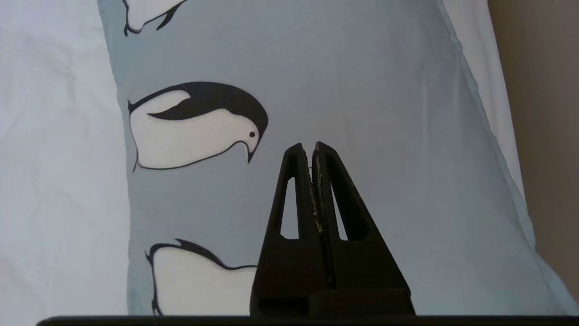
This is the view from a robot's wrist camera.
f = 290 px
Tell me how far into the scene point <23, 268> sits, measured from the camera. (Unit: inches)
13.0 in
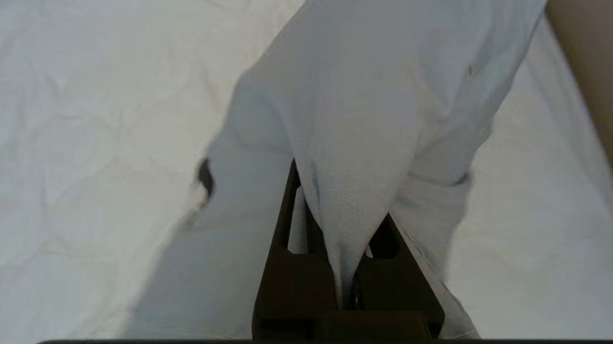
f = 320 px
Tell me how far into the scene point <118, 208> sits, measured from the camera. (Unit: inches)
23.4 in
